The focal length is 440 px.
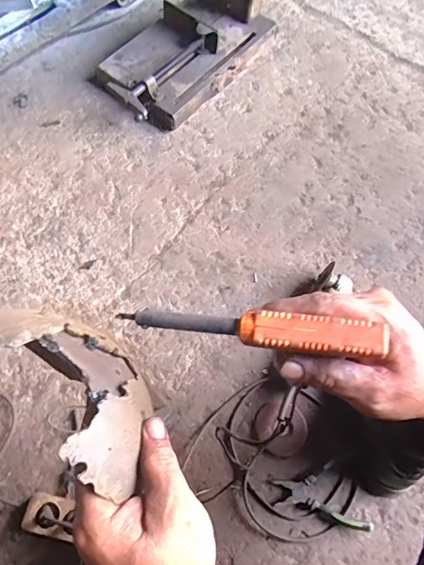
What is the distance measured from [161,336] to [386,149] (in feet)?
2.377

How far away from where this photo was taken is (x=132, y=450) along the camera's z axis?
0.921ft

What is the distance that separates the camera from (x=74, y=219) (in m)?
0.970

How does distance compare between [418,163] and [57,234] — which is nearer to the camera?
[57,234]

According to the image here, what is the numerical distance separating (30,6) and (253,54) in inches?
23.53

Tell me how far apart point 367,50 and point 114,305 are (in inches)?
39.24

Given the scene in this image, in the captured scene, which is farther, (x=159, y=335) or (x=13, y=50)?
(x=13, y=50)

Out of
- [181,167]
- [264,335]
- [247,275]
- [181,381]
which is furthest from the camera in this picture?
[181,167]

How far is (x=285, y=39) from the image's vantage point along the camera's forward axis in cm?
122.4

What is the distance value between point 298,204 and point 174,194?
0.934 feet

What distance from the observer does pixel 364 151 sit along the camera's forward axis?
3.525ft

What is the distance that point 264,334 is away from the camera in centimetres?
26.8

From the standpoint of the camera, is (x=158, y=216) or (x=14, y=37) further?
(x=14, y=37)

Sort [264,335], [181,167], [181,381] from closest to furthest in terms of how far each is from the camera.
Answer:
1. [264,335]
2. [181,381]
3. [181,167]

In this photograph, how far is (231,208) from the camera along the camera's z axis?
996mm

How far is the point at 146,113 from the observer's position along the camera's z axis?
1006mm

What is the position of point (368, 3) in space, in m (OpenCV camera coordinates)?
(0.470, -0.841, 1.311)

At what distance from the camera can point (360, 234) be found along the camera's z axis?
0.982m

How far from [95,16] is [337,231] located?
0.926 meters

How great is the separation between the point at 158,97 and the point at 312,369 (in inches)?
37.10

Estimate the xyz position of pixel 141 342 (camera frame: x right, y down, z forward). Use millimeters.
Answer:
(-139, 118, 861)

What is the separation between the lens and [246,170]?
3.412ft

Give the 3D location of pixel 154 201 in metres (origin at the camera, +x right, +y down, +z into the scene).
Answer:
(-0.132, -0.186, 0.998)
